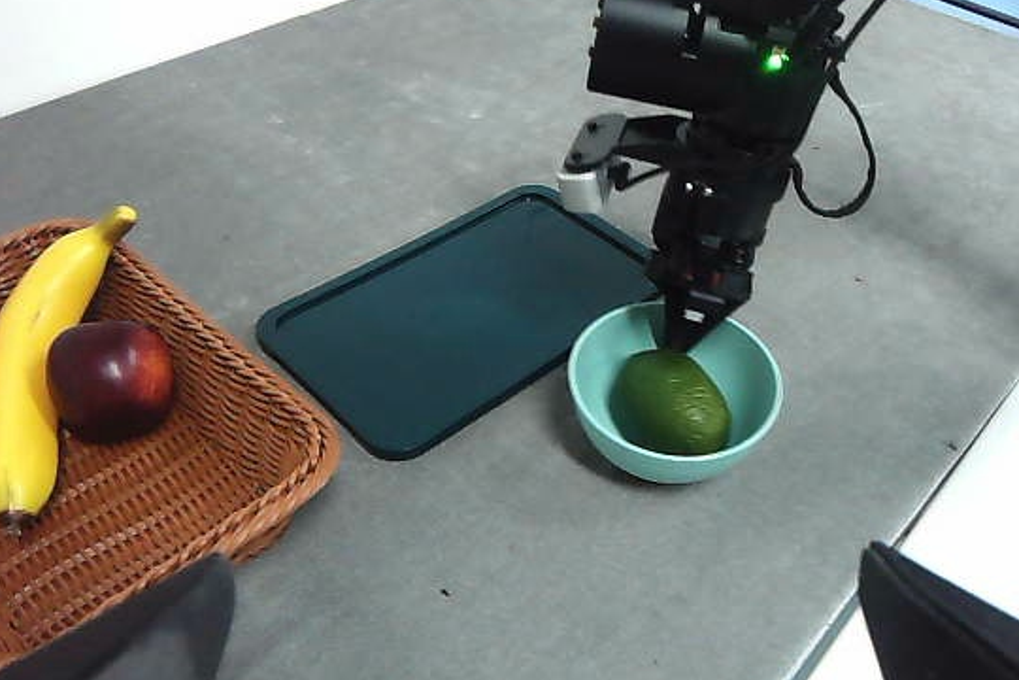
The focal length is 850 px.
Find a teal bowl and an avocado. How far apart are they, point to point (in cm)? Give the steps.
Teal bowl: at (748, 437), depth ≈ 48.2 cm
Avocado: at (670, 401), depth ≈ 48.4 cm
Gap in the image plane ≈ 4.7 cm
Depth gap = 48.4 - 48.2 = 0.2 cm
Distance = √(gap in the image plane² + depth gap²) = √(4.7² + 0.2²) = 4.7 cm
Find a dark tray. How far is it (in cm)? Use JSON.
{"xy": [440, 312], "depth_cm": 59.5}
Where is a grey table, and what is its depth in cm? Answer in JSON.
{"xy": [497, 573], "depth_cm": 45.6}
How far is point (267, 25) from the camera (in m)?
0.911
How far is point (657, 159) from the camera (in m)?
0.454
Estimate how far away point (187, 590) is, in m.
0.109
